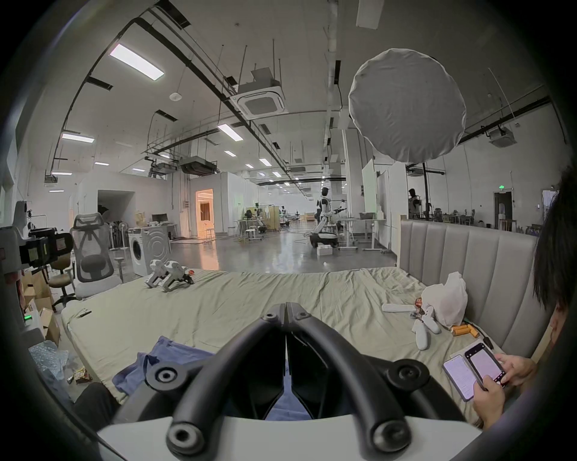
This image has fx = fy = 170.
Input: Quick check: how far is the spot at pixel (224, 146) from the shirt at (174, 352)? Roughly is fine.
Output: 8.9 meters
Input: Tell me: the shirt at (174, 352) or the spot at pixel (190, 184), which is nearer the camera?
Output: The shirt at (174, 352)
Input: Camera distance of the spot at pixel (343, 191)? Roughly is fine.
Output: 7.4 meters
Input: distance from camera to the spot at pixel (237, 312)? Roughly is fine.
Output: 0.7 meters
Input: How far away does the spot at pixel (306, 186) sit from the point where this was shot? Roughly is fine.
Output: 7.6 meters
